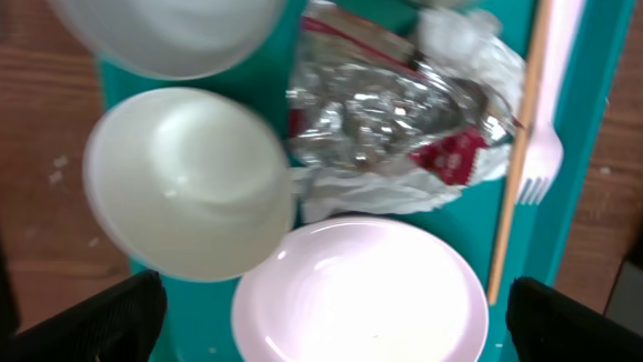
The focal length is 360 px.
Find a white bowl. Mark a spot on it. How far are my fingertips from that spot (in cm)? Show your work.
Where the fingertips would meet: pixel (334, 290), depth ≈ 9.5 cm
White bowl: pixel (364, 293), depth ≈ 27.5 cm
Ahead = object depth - fingertip depth = 27.5 - 9.5 = 18.0 cm
Right of the fingertips ≈ 2.2 cm
Down from the fingertips ≈ 6.6 cm
Total distance = √(ahead² + right² + down²) = √(18.0² + 2.2² + 6.6²) = 19.3 cm
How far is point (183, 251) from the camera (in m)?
0.234
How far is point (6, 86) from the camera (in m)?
0.240
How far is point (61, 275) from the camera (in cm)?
28.9
